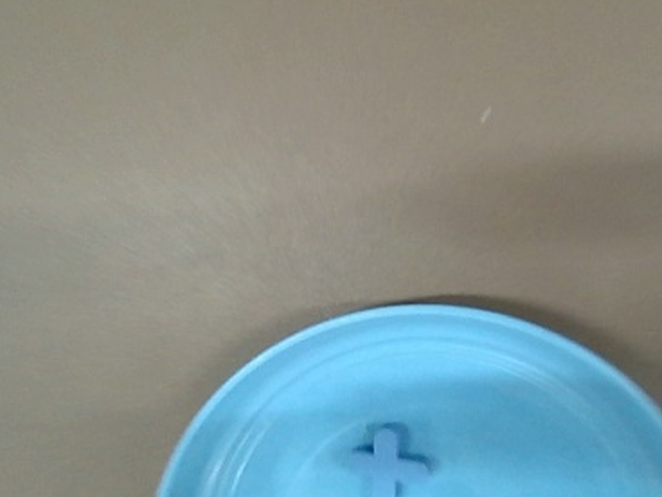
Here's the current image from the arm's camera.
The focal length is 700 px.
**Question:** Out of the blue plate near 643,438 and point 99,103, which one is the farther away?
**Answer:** Point 99,103

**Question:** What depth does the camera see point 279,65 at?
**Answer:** 25.9 cm

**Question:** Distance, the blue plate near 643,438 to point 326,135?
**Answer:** 15.3 cm

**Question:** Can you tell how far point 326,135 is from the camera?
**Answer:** 25.7 cm

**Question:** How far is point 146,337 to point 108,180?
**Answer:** 6.1 cm

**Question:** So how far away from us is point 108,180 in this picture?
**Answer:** 27.4 cm

